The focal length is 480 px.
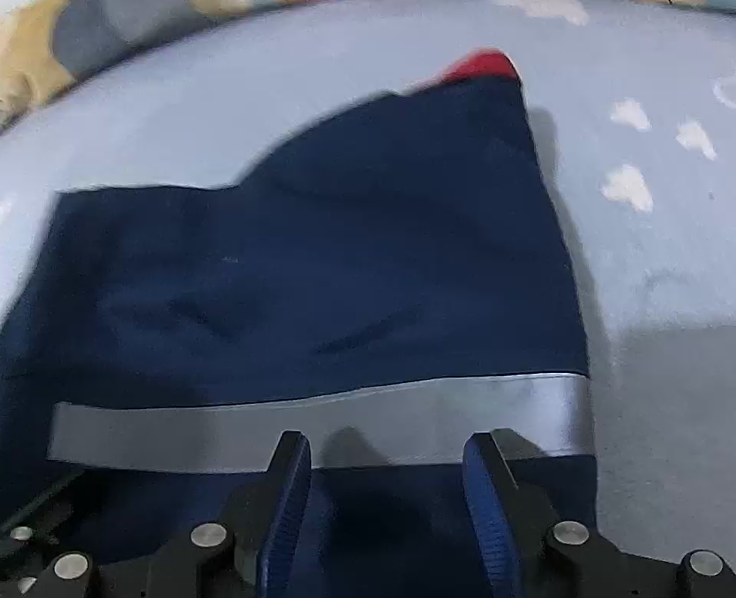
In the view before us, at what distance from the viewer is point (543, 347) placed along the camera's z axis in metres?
0.14

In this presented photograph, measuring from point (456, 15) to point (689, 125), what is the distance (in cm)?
22.7

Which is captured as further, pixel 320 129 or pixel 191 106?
pixel 191 106

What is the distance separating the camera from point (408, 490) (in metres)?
0.12

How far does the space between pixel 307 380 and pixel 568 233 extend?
0.459 ft

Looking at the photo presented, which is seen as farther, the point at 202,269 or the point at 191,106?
the point at 191,106

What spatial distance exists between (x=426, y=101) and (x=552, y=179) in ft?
0.28

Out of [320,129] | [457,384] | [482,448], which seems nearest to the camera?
[482,448]

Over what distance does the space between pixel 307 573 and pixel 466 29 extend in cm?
38.7

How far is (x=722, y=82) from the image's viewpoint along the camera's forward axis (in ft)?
0.80

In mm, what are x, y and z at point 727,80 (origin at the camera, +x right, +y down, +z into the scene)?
(259, -164, 246)

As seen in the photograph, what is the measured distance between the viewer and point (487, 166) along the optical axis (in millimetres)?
177

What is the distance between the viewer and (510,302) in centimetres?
14.5

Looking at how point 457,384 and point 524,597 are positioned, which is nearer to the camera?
point 524,597

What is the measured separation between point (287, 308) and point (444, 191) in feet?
0.23

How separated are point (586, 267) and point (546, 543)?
0.503 ft

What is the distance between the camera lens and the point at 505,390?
130mm

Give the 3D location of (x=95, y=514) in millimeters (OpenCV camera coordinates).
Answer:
(-102, 79, 143)

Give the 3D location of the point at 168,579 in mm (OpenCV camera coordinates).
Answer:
(-32, 44, 61)

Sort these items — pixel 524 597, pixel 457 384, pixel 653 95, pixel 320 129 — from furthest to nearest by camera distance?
1. pixel 653 95
2. pixel 320 129
3. pixel 457 384
4. pixel 524 597

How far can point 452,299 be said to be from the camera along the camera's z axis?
14.8 centimetres

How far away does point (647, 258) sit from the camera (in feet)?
0.62

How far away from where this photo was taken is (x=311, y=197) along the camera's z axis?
0.18m
